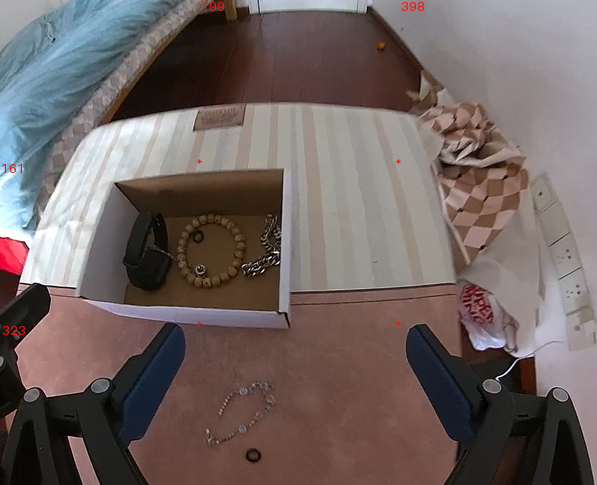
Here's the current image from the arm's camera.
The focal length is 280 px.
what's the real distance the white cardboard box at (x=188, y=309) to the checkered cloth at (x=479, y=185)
Approximately 708mm.
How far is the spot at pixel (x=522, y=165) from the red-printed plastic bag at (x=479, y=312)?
Approximately 370mm.
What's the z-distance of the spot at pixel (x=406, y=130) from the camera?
Approximately 350mm.
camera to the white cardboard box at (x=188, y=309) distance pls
Approximately 176mm.
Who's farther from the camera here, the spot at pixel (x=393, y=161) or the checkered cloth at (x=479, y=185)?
The checkered cloth at (x=479, y=185).
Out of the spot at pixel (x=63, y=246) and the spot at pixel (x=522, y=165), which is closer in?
The spot at pixel (x=63, y=246).
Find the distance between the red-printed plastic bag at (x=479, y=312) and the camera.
Approximately 504mm.
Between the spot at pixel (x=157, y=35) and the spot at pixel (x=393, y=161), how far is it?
Approximately 882mm.
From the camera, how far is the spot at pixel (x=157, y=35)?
Approximately 646mm.
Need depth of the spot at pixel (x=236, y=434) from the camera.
Approximately 196mm.
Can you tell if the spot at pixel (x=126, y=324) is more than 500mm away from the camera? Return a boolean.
False
